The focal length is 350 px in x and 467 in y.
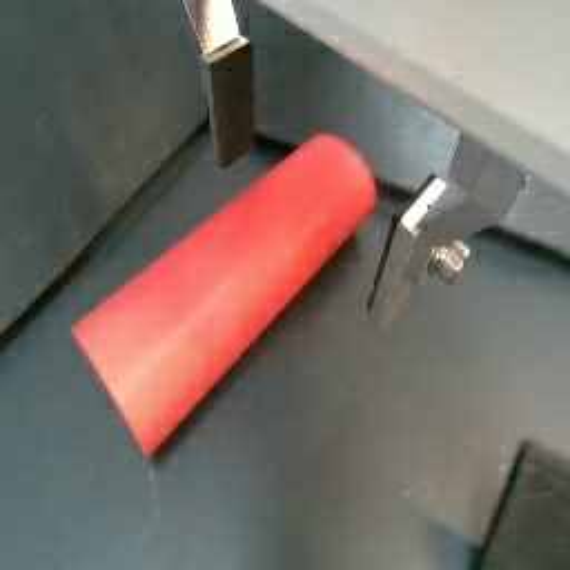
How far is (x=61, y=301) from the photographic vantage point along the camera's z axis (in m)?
0.18

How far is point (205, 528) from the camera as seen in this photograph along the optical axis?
0.13 m

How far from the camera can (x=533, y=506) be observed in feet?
0.36

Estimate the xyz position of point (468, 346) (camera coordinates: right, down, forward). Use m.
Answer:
(0.095, 0.022, 0.173)

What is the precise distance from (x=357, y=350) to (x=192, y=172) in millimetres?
144

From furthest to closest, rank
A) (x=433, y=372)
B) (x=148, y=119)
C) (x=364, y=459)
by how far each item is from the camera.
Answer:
(x=148, y=119), (x=433, y=372), (x=364, y=459)

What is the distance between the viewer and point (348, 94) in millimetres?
230

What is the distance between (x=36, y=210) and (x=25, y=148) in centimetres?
2.4

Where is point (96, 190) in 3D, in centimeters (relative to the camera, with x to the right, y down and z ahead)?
(-10.3, -4.1, 19.5)

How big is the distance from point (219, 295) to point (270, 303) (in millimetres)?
25

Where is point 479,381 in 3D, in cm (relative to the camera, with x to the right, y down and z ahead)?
(9.5, 3.3, 16.3)

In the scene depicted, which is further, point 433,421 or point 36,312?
point 36,312

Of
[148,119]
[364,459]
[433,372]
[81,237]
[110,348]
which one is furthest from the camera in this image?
[148,119]

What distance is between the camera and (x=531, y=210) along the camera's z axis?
0.20 m

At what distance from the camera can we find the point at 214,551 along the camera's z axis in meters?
0.12

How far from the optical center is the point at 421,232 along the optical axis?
0.11 metres

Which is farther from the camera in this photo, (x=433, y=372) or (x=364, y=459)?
(x=433, y=372)

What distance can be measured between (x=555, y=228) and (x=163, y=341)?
21.6 centimetres

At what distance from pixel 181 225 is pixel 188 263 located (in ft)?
0.24

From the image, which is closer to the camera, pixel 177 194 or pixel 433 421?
pixel 433 421

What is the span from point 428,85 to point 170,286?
105mm

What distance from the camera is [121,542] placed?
0.12m

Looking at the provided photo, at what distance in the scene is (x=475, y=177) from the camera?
0.300 ft
